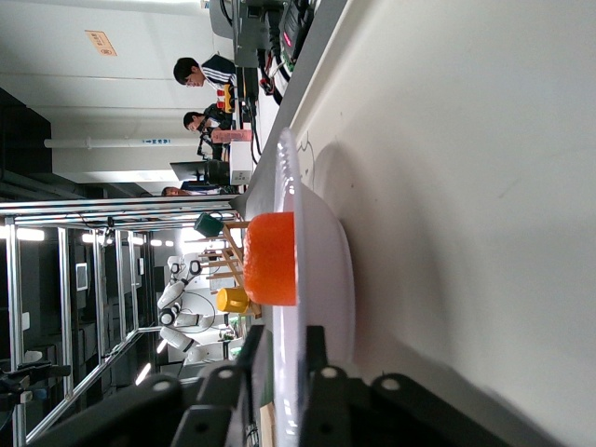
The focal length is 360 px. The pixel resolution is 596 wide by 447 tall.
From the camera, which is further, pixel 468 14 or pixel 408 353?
pixel 408 353

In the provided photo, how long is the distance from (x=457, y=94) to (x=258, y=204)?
755mm

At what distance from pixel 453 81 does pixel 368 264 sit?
0.107 m

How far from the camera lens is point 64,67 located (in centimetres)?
376.3

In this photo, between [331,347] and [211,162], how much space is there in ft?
3.925

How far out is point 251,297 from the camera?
0.230 m

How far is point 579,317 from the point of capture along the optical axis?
0.079 m

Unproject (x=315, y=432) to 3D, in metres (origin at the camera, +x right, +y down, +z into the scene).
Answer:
(0.003, 0.050, 0.086)

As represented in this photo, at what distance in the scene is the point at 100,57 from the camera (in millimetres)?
3621

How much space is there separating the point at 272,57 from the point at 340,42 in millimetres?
345

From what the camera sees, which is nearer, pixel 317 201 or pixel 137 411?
pixel 137 411

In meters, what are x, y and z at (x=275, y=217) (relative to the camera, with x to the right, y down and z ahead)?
(-0.016, -0.004, 0.222)

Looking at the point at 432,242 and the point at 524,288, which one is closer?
the point at 524,288

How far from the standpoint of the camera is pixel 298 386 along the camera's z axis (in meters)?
0.128

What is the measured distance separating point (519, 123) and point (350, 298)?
0.111 m

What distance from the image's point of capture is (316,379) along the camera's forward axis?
11.8 centimetres

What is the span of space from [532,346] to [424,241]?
57mm

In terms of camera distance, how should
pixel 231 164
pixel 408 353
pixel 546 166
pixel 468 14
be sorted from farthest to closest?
pixel 231 164 → pixel 408 353 → pixel 468 14 → pixel 546 166

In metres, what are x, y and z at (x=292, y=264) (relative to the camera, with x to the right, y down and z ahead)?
(-0.005, 0.022, 0.207)

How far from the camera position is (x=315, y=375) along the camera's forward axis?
0.120 m

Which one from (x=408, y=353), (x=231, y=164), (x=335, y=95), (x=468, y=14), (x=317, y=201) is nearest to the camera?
(x=468, y=14)

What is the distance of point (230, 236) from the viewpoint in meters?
1.093

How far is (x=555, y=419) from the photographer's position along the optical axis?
0.086 meters
